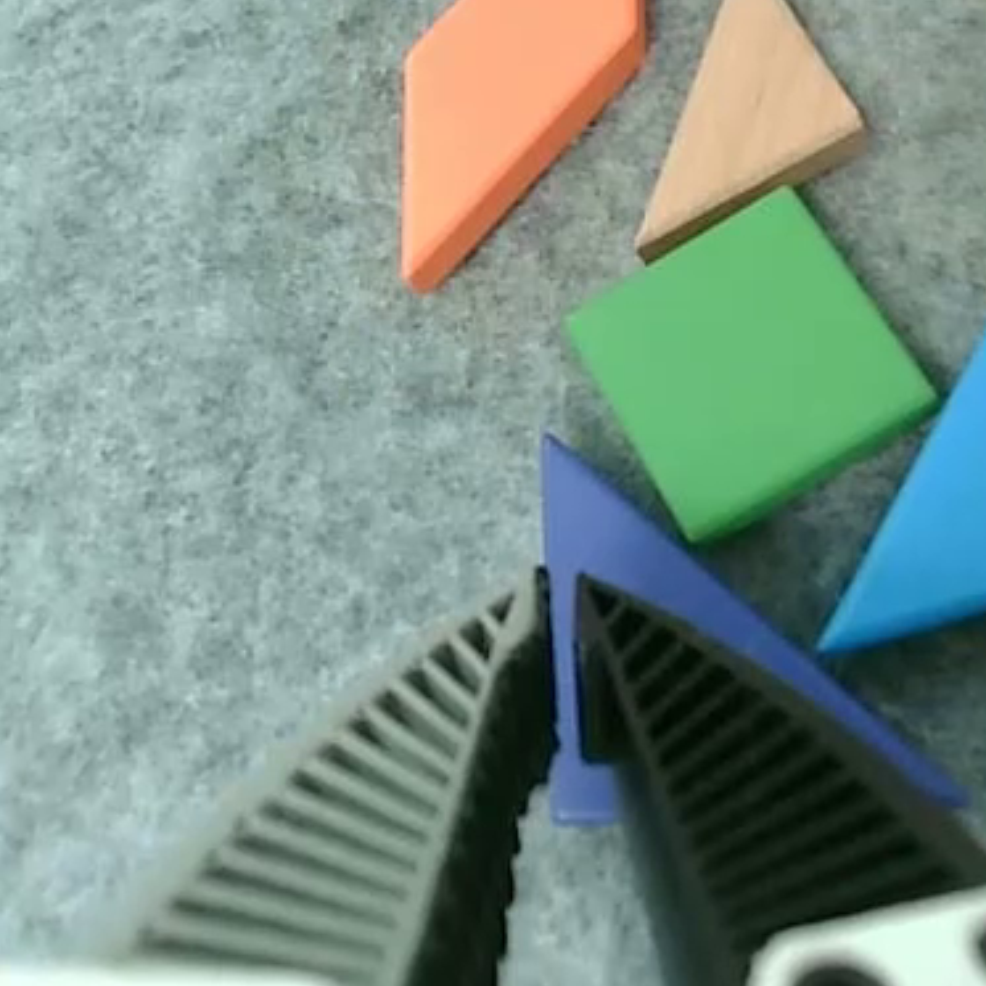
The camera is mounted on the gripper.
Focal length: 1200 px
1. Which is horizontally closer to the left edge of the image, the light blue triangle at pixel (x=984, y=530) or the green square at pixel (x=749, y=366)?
the green square
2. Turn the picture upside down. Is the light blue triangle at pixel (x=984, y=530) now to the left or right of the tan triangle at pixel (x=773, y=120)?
left
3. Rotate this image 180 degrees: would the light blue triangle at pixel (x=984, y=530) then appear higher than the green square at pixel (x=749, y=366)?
yes
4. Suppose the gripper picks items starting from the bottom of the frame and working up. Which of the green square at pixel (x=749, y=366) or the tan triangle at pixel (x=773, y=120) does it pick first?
the green square
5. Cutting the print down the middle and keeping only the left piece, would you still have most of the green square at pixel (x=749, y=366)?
no
